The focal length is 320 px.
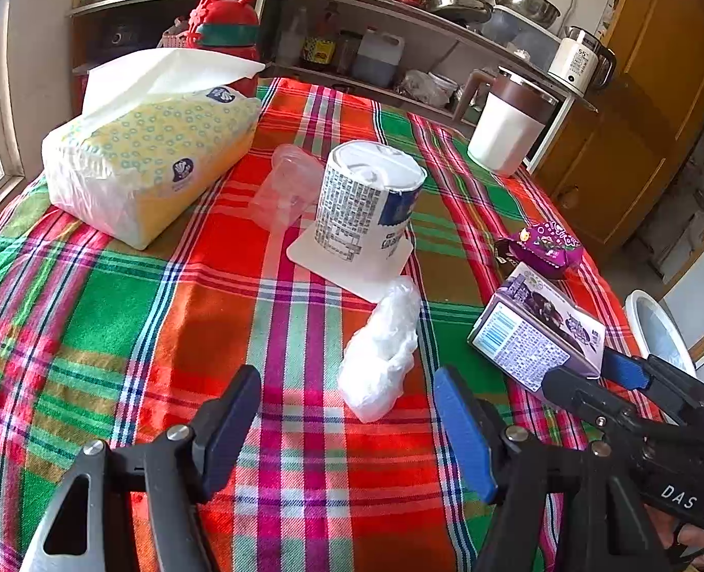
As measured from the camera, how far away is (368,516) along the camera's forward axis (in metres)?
0.095

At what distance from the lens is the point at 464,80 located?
3.495 ft

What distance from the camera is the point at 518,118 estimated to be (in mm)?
303

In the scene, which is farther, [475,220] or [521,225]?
[521,225]

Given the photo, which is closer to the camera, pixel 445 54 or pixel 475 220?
pixel 475 220

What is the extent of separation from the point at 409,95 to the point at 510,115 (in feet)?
2.870

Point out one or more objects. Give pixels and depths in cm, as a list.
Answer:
- plastic wad (384,350): 11.9 cm

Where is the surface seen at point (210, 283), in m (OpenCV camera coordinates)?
(-0.069, -0.001, 0.143)

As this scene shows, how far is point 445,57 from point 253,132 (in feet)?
4.078

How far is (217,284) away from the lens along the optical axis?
144 mm

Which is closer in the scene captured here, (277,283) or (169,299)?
(169,299)

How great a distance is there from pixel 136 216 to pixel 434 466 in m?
0.180

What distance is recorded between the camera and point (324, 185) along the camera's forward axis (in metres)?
0.143

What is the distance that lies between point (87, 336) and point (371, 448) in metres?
0.135

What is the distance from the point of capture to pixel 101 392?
0.092 meters

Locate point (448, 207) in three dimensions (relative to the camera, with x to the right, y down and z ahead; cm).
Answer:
(8.4, -6.8, 25.9)

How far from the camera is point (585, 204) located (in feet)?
3.684

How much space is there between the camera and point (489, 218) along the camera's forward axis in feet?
0.875
